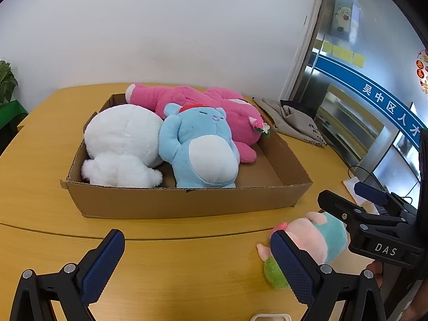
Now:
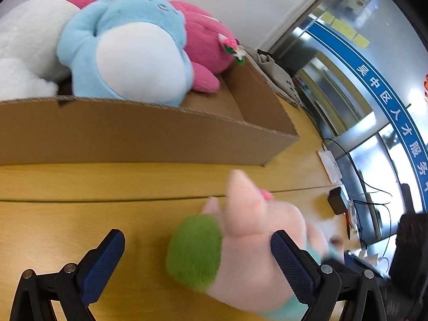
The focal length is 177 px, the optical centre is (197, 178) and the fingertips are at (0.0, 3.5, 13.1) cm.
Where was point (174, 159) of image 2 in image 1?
[238, 211]
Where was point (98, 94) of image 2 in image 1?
[196, 182]
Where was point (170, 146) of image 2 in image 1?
[236, 205]
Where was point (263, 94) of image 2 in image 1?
[287, 156]
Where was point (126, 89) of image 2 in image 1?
[209, 178]
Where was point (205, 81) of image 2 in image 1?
[247, 155]
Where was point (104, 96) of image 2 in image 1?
[199, 182]
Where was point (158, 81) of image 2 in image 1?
[225, 171]
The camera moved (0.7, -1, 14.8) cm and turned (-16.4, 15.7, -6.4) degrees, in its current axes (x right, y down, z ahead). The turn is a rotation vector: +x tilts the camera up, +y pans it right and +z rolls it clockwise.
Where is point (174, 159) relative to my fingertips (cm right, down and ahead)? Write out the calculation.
Match in image 1: (238, 211)
Lens distortion: too large to triangulate
Estimated depth ≈ 18.9 cm
Right of the camera = (x - centre x) · depth / focal length = (174 - 197) · 18.9 / 177 = -2.5 cm
Down from the camera = (y - centre y) · depth / focal length = (159 - 178) · 18.9 / 177 = -2.0 cm
Offset = (right, down, depth) - fingertips = (-2.5, -2.0, 18.9) - (0.0, 3.5, 13.1) = (-2.5, -5.5, 5.8) cm
Would closing now pinch that exact spot? no
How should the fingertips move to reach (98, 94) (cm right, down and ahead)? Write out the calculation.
Match in image 1: (196, 182)
Lens distortion: too large to triangulate
Estimated depth ≈ 11.8 cm
Right of the camera ≈ -8.3 cm
Down from the camera ≈ -7.1 cm
Offset = (right, down, depth) - fingertips = (-8.3, -7.1, 11.8) - (0.0, 3.5, 13.1) = (-8.3, -10.6, -1.3) cm
Would closing now pinch that exact spot? no
